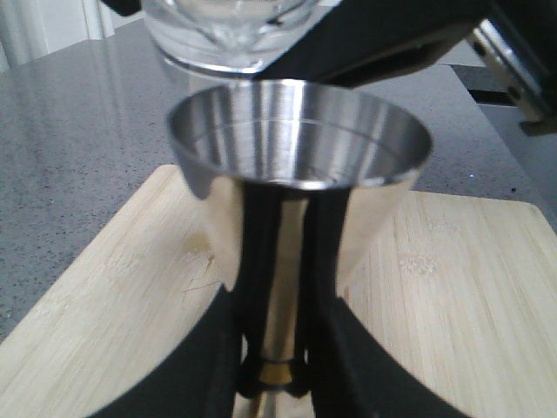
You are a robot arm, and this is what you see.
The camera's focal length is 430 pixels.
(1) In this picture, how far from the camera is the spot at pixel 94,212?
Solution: around 30.9 centimetres
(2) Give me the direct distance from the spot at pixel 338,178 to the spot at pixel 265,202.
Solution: around 4.0 centimetres
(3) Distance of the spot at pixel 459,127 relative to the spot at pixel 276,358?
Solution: around 43.8 centimetres
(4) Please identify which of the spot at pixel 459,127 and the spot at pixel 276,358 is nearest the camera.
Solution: the spot at pixel 276,358
